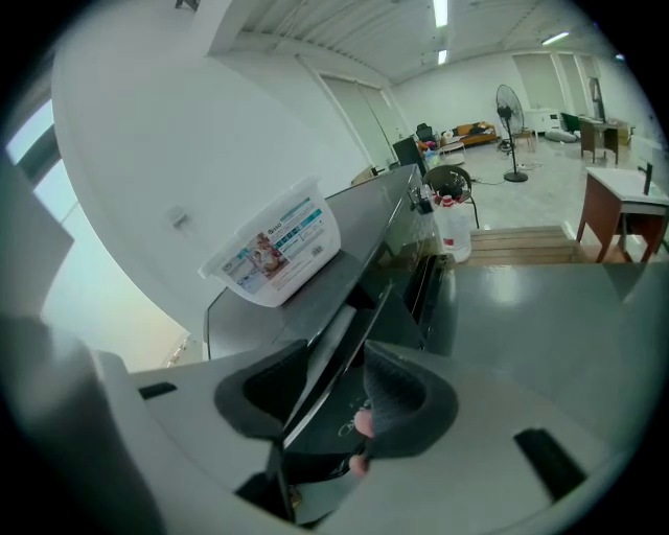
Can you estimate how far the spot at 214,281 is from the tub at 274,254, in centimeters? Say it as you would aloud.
seventy-seven centimetres

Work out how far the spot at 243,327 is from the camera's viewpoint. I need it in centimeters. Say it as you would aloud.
twenty-one centimetres

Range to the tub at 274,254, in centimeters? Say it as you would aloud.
sixteen centimetres

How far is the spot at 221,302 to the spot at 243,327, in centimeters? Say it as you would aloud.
twenty-five centimetres

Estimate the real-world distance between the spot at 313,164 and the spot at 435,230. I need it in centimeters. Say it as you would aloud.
one hundred sixteen centimetres

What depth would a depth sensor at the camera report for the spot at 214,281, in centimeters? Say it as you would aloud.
seventy centimetres

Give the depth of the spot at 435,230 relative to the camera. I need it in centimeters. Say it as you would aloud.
thirty-seven centimetres

